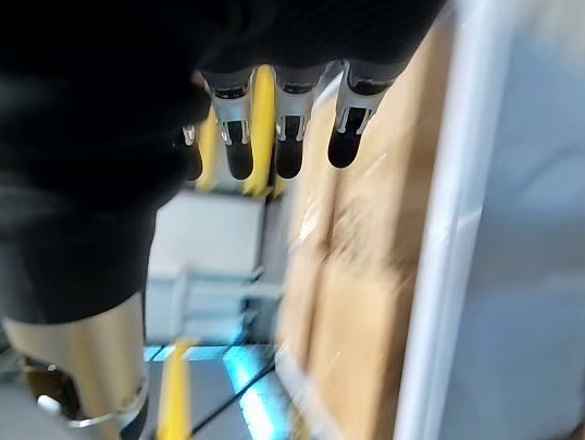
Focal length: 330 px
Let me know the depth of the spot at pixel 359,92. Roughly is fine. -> Close to 5 inches.
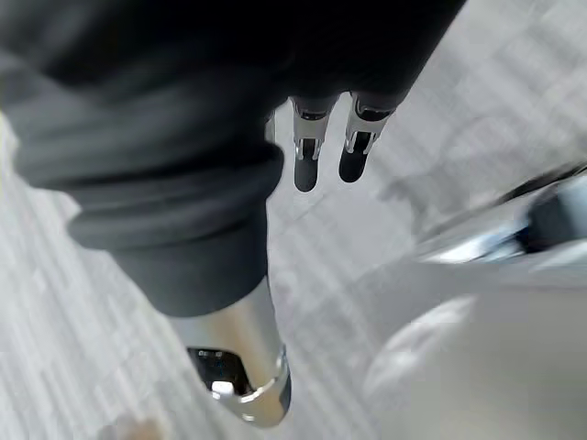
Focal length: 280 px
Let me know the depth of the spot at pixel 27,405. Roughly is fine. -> Close to 35 inches.
